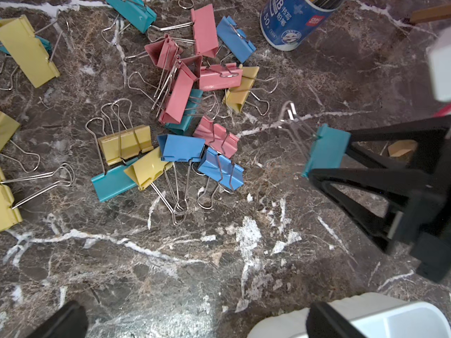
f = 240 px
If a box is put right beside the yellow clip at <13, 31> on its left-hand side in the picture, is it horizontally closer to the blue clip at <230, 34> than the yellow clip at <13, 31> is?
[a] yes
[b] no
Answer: b
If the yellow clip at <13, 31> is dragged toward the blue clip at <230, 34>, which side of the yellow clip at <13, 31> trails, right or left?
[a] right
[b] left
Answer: b
